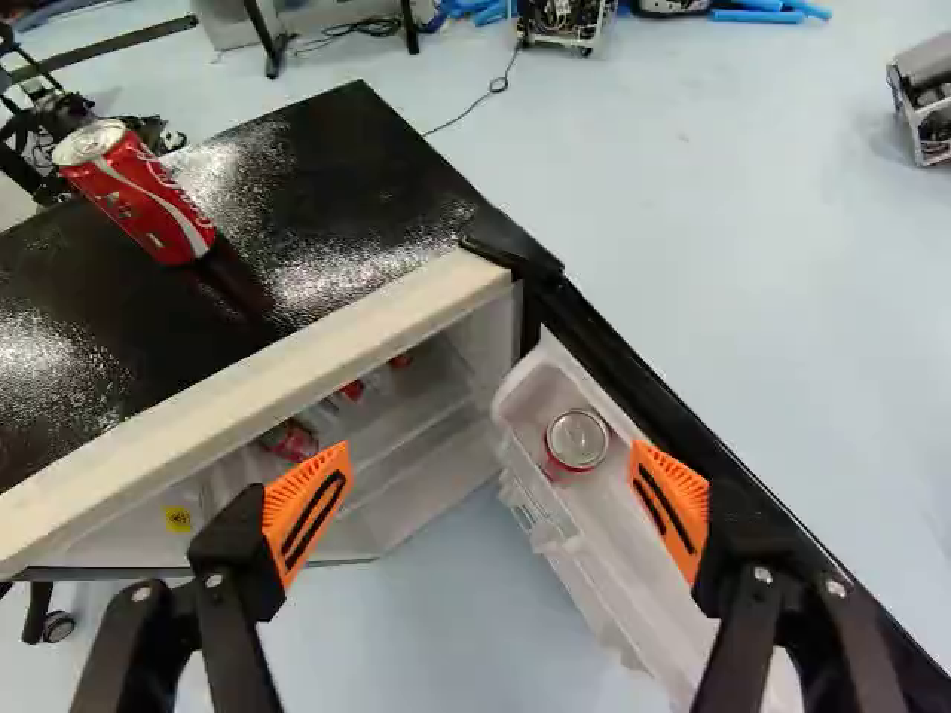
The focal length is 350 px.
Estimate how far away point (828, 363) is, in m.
1.129
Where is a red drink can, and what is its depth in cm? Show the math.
Pixel: (575, 443)
Edge pixels: (575, 474), (578, 408)
Apparent span = sqrt((578 - 575)^2 + (474 - 408)^2) = 66 px
Physical span ≈ 5.5 cm
Depth = focal length * physical span / apparent span = 350 * 5.5 / 66 = 29.2 cm
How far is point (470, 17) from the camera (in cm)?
237.8
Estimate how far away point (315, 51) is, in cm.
227.7
